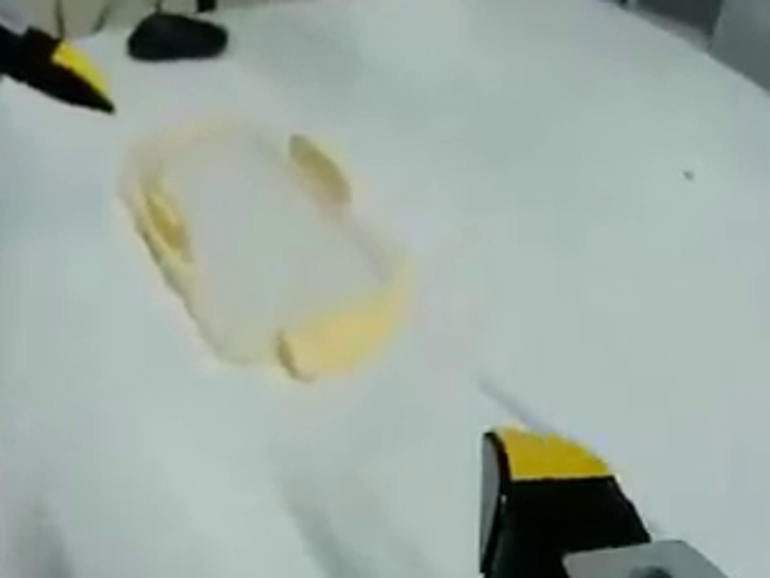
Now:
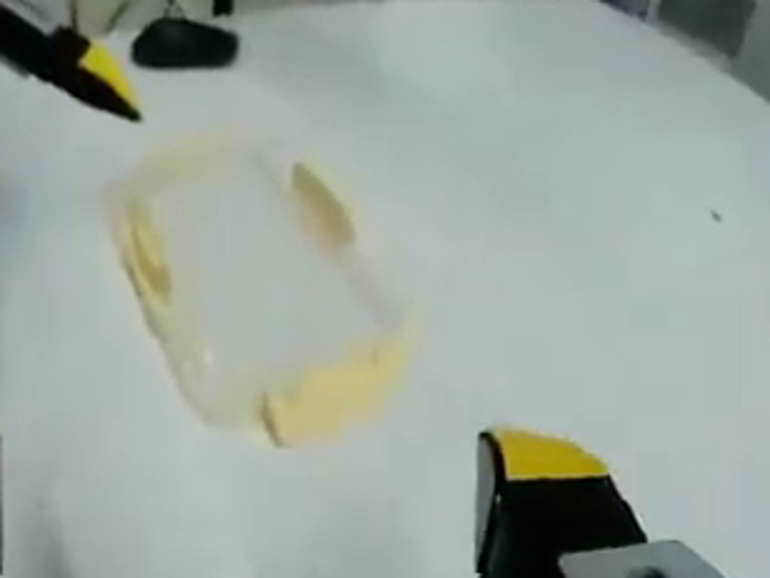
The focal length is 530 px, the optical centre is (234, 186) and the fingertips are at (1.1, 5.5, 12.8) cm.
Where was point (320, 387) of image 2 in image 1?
[334, 328]
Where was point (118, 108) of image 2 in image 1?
[95, 102]
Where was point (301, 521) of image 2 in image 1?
[324, 445]
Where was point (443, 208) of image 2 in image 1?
[433, 175]
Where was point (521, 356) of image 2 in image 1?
[515, 307]
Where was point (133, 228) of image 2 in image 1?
[146, 194]
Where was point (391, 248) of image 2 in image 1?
[389, 209]
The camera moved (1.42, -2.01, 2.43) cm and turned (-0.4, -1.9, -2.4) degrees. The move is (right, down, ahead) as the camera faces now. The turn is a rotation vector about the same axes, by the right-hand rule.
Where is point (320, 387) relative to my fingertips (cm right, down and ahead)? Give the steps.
Match in image 1: (334, 328)
Lens distortion: too large to triangulate
Depth ≈ 21.7 cm
Right of the camera ≈ 3.7 cm
Down from the camera ≈ 8.7 cm
Offset = (right, down, depth) - fingertips = (3.7, 8.7, 21.7) - (1.1, 5.5, 12.8) = (2.6, 3.2, 8.9) cm
Between the fingers? no
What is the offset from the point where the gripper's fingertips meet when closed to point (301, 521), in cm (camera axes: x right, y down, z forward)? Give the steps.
Match in image 1: (324, 445)
Lens distortion: too large to triangulate
Depth ≈ 16.9 cm
Right of the camera ≈ 2.5 cm
Down from the camera ≈ 12.6 cm
Offset = (right, down, depth) - fingertips = (2.5, 12.6, 16.9) - (1.1, 5.5, 12.8) = (1.4, 7.1, 4.1) cm
Between the fingers? no
